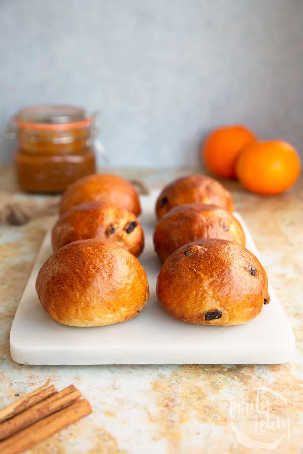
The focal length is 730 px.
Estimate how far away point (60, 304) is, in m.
0.533
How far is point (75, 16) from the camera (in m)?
0.890
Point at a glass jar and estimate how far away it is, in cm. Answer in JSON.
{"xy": [53, 146], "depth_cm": 83.2}
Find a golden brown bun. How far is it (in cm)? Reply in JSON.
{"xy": [213, 283], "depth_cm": 53.4}
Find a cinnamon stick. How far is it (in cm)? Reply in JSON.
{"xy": [56, 396], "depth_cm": 49.9}
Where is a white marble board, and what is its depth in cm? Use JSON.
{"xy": [148, 327], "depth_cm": 54.7}
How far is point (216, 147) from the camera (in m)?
0.906
